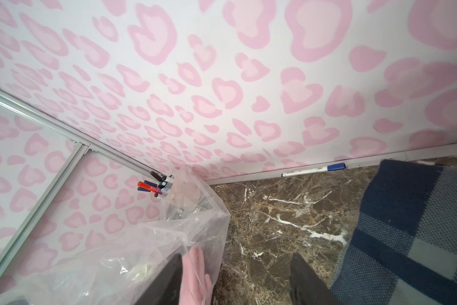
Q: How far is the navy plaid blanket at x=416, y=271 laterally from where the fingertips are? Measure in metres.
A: 0.180 meters right.
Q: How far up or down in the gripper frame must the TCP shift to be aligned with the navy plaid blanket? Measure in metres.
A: 0.084 meters down.
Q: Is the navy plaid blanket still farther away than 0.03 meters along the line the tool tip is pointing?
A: Yes.
